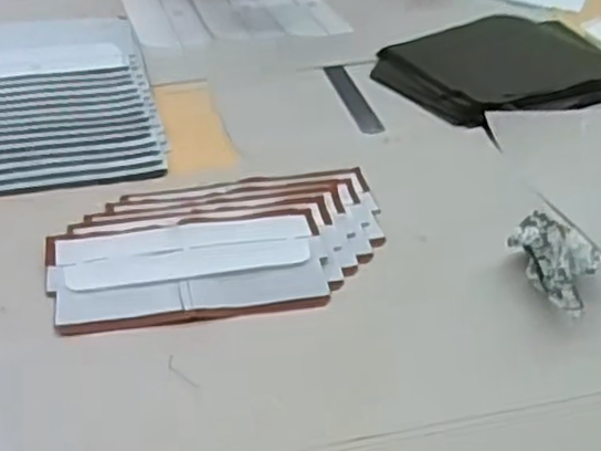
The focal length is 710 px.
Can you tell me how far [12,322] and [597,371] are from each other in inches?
18.21

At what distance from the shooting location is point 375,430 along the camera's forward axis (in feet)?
1.622

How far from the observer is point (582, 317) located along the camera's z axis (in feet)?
1.964

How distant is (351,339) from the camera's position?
0.570 meters

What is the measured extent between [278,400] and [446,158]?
0.393 m

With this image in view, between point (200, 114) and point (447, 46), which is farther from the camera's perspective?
point (447, 46)

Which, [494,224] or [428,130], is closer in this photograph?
[494,224]

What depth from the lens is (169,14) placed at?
1.087 meters

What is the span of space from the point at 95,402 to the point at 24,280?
0.185m

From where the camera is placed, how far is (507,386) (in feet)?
1.785

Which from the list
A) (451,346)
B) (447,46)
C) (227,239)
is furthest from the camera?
(447,46)

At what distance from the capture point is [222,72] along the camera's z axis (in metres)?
0.943

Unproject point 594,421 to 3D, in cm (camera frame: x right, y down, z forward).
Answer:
(21.0, 14.3, 52.5)

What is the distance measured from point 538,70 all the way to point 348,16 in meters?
0.302

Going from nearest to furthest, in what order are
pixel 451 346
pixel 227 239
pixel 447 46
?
pixel 451 346 < pixel 227 239 < pixel 447 46

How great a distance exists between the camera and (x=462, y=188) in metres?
0.752

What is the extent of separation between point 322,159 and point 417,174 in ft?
0.334

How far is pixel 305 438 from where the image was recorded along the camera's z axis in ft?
1.571

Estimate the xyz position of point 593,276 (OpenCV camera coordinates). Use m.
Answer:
(0.246, 0.047, 0.634)

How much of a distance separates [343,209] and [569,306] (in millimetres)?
222

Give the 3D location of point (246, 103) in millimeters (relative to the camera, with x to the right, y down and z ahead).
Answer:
(-69, -146, 886)

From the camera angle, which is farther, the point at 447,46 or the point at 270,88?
the point at 447,46

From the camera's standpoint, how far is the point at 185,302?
23.08 inches
